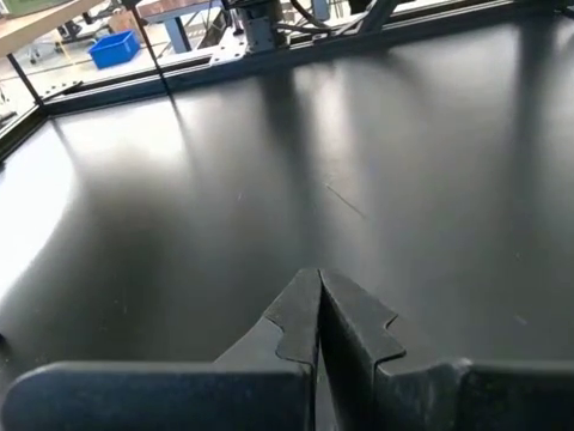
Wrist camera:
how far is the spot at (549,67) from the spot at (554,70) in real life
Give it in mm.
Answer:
8 mm
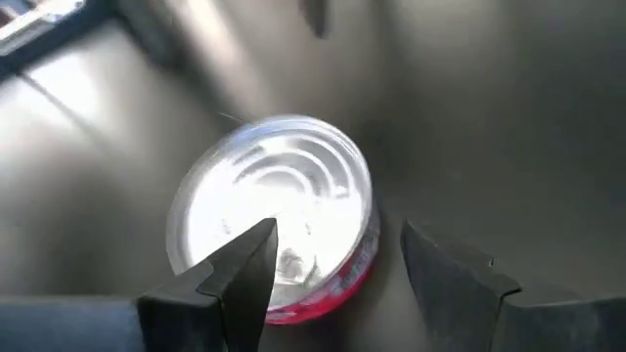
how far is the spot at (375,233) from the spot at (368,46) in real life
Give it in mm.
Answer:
134 mm
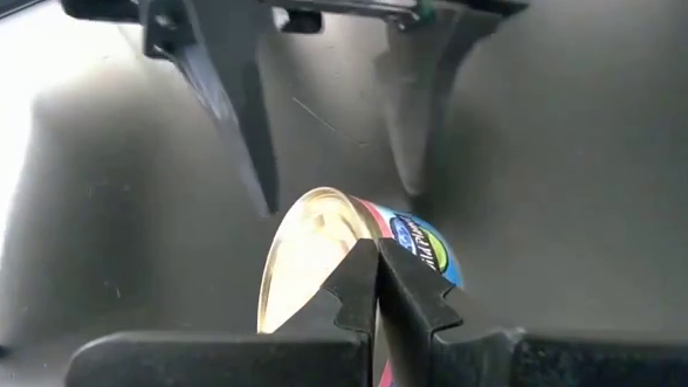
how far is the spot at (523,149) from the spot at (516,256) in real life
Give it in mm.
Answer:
59 mm
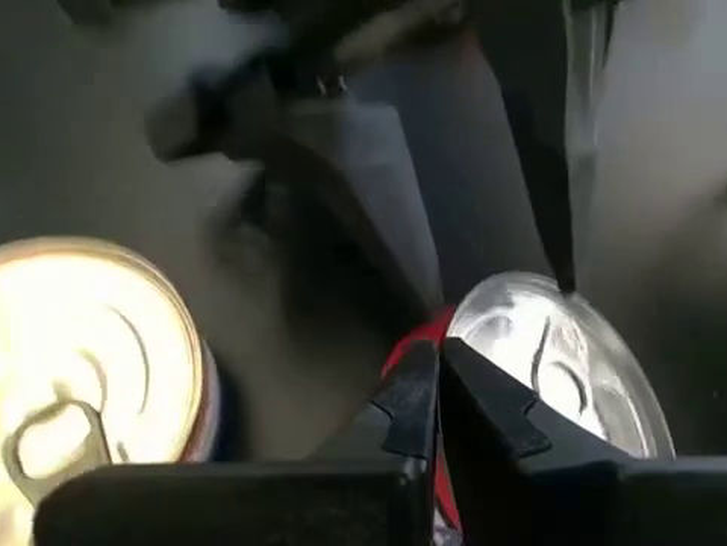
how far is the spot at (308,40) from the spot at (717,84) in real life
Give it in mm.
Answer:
237 mm
